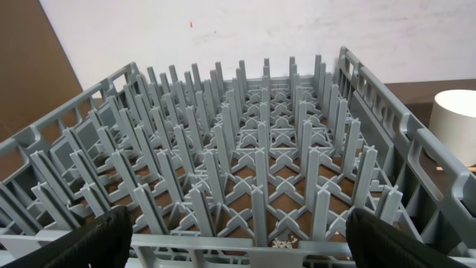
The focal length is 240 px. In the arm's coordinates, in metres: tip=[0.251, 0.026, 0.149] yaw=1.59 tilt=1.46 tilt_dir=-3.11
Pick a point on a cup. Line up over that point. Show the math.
Cup: at (457, 122)
Where the gripper would land: below the picture
Error right in the picture ≈ 0.250 m
Error up in the picture ≈ 0.184 m
Picture right, in the arm's axes = (cos(yaw), sin(yaw)) = (cos(1.59), sin(1.59)) = (-0.019, 1.000)
Picture up, in the arm's axes = (-sin(yaw), cos(yaw)) = (-1.000, -0.019)
Move = error right × picture right + error up × picture up = 0.250 × (-0.019, 1.000) + 0.184 × (-1.000, -0.019) = (-0.189, 0.247) m
New position = tip + move = (0.251, 0.026) + (-0.189, 0.247) = (0.062, 0.273) m
Length of the move = √((-0.189)² + 0.247²) = 0.311 m
Lined up before moving (within 0.02 m)? 0.311 ≥ 0.02, so no
